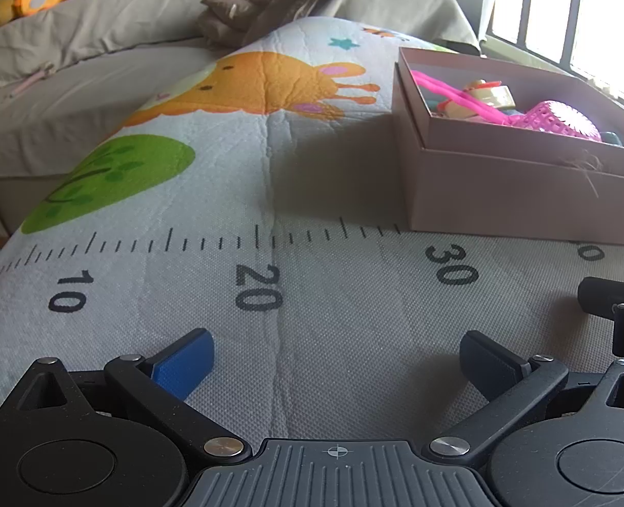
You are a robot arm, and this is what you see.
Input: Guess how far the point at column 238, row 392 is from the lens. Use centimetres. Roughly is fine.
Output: approximately 14 cm
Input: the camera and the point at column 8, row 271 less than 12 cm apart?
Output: no
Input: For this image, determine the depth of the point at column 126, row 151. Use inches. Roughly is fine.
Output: approximately 12 in
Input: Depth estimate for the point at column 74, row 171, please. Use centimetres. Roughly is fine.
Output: approximately 29 cm
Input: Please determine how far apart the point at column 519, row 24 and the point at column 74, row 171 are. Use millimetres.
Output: approximately 3827 mm
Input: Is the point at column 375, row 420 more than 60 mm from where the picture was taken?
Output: yes
